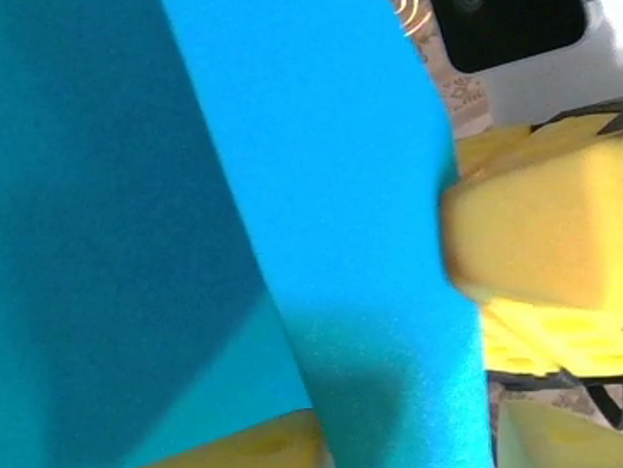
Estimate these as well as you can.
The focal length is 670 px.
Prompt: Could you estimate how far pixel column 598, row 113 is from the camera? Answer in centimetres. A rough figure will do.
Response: approx. 14 centimetres

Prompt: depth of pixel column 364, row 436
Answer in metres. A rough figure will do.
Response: approx. 0.09 metres

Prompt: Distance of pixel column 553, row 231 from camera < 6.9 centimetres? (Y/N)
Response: N

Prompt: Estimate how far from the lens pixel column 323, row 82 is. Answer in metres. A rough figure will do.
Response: approx. 0.08 metres

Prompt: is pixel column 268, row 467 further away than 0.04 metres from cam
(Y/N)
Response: Y

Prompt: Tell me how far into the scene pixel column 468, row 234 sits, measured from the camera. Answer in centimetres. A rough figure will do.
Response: approx. 10 centimetres

